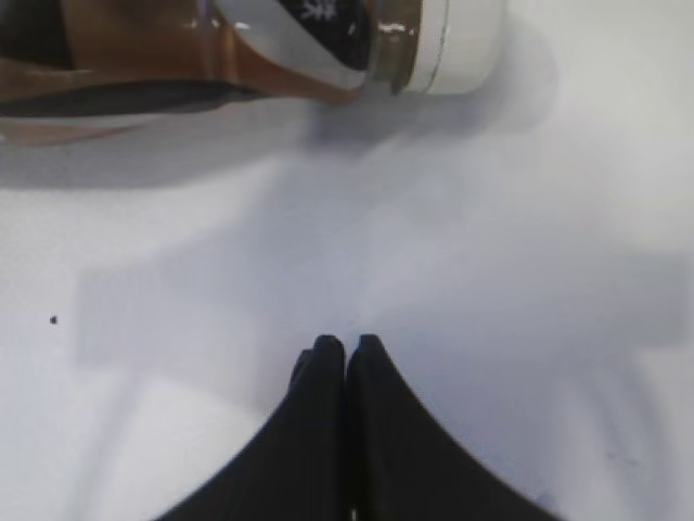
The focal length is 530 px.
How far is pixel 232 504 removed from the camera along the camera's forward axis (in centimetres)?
6.2

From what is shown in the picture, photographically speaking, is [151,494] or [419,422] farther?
[151,494]

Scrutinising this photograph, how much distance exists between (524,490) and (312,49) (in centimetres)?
11.5

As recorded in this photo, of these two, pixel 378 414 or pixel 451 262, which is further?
pixel 451 262

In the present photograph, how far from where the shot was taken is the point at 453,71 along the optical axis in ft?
0.361

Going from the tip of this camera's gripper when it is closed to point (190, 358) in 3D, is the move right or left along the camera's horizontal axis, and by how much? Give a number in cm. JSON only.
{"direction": "left", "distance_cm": 3.9}

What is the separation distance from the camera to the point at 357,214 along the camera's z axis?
13.8 cm

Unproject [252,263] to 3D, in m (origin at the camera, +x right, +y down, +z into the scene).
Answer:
(-0.025, 0.006, 0.137)

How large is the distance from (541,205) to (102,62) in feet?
0.348

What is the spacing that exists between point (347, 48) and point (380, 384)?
0.063 meters

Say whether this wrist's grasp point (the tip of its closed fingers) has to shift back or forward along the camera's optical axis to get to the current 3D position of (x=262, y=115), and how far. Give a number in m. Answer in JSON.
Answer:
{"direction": "forward", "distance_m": 0.018}

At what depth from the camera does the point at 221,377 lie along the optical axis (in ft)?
0.441

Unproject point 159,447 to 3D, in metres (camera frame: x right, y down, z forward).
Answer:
(-0.047, 0.051, 0.133)

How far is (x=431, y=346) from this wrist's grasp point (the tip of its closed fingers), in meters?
0.027

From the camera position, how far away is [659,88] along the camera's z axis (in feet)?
0.467

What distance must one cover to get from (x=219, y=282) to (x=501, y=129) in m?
0.083

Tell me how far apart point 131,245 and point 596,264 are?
0.392 ft

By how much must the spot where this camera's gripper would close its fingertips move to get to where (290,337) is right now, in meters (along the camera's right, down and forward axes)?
(-0.014, -0.001, 0.014)

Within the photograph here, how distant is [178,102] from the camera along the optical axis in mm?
106

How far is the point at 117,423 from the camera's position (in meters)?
0.133

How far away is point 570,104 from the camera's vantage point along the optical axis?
5.57 inches

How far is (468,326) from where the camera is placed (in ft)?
0.448

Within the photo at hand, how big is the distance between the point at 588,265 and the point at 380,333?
0.057m

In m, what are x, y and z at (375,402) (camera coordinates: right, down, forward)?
(0.004, 0.027, 0.088)
